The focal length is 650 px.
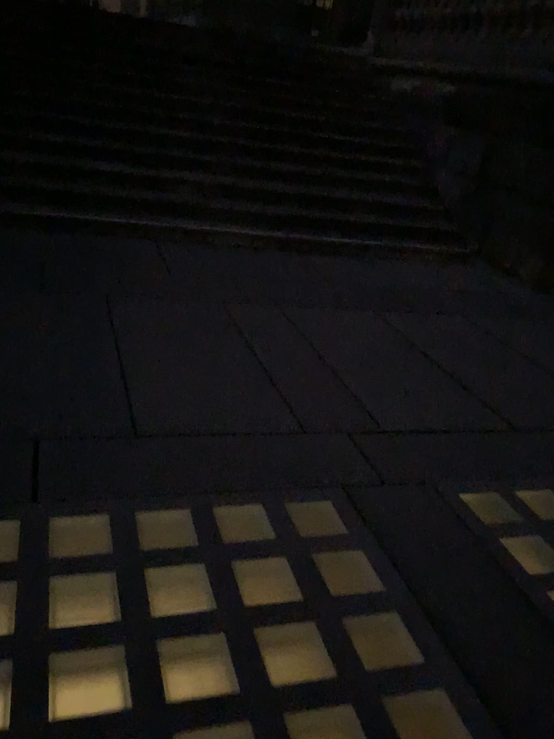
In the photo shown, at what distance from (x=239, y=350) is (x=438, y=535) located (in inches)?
62.5

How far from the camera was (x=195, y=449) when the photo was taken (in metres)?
2.59

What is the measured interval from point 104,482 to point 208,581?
57cm

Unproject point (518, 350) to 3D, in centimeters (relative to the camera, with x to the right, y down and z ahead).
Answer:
(160, -12, 432)

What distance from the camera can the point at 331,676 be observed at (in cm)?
174

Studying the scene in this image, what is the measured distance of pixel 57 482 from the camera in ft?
7.39

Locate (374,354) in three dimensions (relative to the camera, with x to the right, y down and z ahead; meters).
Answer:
(0.57, -0.09, 3.82)

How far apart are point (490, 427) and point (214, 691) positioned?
6.77ft

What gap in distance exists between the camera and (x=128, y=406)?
2792mm

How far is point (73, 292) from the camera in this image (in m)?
3.90

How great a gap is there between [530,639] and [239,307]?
2694 millimetres

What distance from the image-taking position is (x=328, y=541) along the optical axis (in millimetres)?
2216

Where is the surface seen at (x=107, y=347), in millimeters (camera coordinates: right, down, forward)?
(-859, -110, 3273)

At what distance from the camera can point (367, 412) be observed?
10.3 ft

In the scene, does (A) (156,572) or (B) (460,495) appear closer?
(A) (156,572)

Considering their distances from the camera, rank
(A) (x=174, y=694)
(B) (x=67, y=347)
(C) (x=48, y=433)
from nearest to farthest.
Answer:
(A) (x=174, y=694)
(C) (x=48, y=433)
(B) (x=67, y=347)

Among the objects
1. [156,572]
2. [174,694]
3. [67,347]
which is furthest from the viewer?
[67,347]

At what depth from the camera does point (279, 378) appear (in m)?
3.31

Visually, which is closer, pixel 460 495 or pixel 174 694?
pixel 174 694

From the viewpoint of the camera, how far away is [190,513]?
2235 millimetres

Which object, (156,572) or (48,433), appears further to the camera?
(48,433)

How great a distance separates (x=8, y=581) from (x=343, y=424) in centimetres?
160

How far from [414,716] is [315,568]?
21.0 inches
